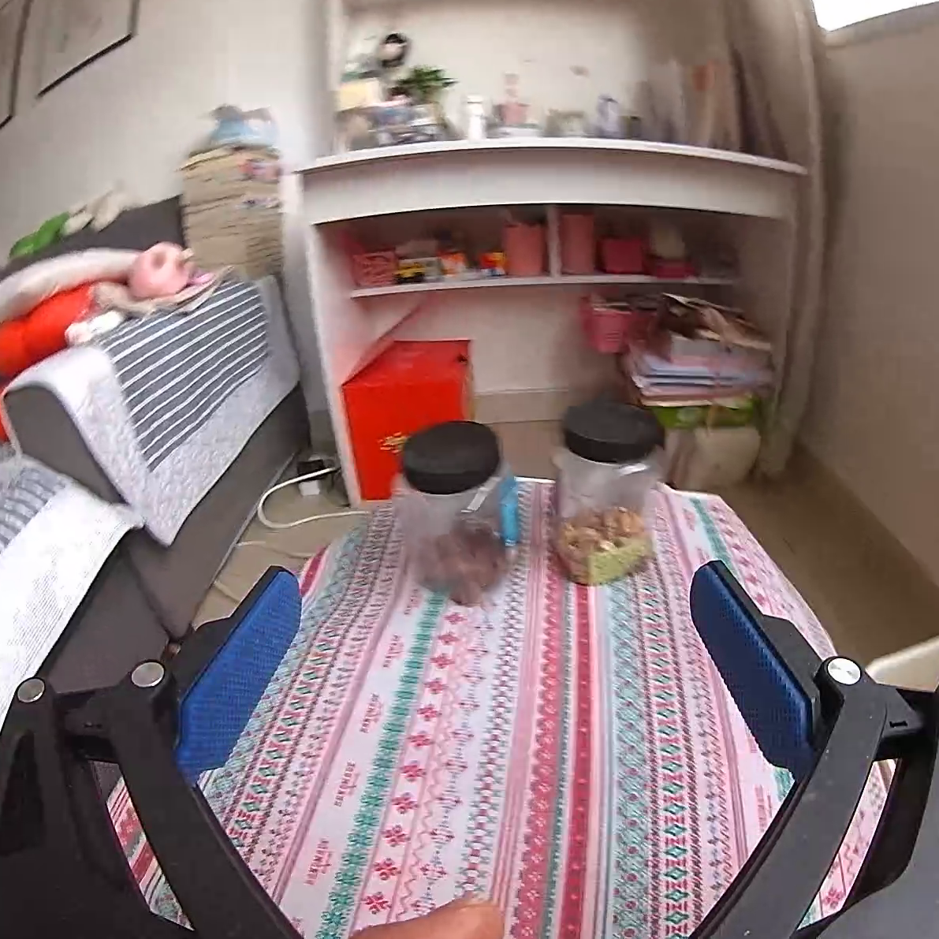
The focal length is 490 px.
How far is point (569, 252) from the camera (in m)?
1.097
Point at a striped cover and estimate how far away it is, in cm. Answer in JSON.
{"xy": [112, 419], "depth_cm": 53.7}
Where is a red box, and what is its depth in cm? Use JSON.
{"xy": [411, 411], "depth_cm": 101.7}
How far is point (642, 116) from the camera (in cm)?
105.6
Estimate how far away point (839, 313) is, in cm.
86.0
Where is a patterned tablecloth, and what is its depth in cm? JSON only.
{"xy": [506, 703], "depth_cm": 36.2}
